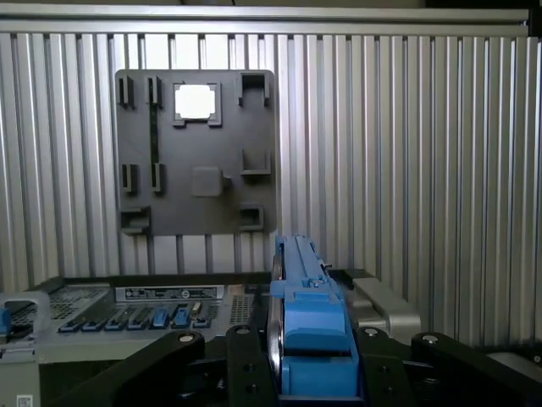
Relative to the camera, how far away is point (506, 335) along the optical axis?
50.2 centimetres

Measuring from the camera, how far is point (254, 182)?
17.77 inches

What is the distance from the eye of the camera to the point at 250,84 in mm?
438

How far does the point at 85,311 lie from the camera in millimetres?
356

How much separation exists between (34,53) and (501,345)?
0.776 m

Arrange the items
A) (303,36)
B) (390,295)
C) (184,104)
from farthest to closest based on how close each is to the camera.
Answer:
(303,36), (184,104), (390,295)

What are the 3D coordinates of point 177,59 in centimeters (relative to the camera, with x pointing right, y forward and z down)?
(-12.3, 44.2, -19.7)

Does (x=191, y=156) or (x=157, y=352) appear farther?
(x=191, y=156)

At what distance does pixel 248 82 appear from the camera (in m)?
0.436

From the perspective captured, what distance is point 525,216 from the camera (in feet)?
1.609

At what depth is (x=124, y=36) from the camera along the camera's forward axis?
436 millimetres

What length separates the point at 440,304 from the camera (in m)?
0.489

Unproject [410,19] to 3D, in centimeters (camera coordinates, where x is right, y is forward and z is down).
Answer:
(19.6, 46.6, -26.6)

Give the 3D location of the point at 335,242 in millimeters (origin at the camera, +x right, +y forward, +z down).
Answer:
(91, 470, 47)

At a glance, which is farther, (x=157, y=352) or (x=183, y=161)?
(x=183, y=161)

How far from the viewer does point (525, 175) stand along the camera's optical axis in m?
0.488

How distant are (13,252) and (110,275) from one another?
0.421 ft

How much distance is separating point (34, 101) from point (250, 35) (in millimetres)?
297

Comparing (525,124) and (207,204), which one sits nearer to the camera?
(207,204)

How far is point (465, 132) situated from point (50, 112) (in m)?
0.571

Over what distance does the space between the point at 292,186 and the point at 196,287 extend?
18.5 cm

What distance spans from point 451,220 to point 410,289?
0.117m

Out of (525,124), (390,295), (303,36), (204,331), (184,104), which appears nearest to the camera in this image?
(204,331)
